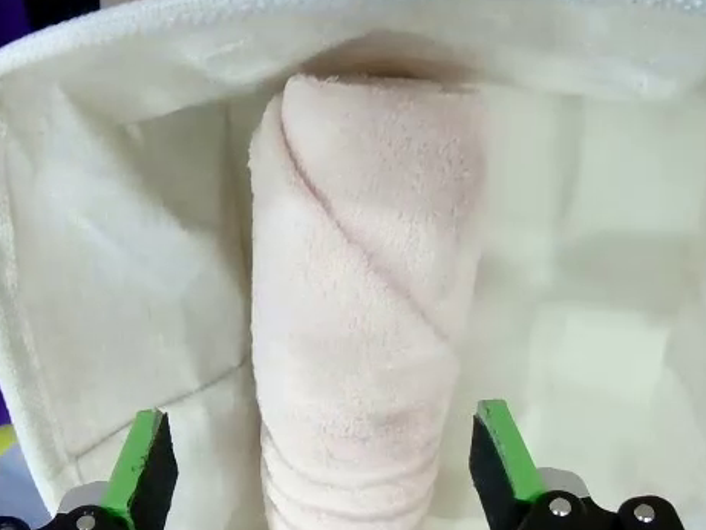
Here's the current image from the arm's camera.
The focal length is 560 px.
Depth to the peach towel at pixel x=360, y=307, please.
15.7 centimeters.
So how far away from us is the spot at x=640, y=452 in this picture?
21.7 centimeters.
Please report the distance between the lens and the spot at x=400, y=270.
15.3 centimeters.
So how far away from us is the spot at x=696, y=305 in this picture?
18.8 centimeters.
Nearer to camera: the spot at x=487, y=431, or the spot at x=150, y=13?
The spot at x=150, y=13.
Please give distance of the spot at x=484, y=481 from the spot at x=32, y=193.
14.4 centimeters.
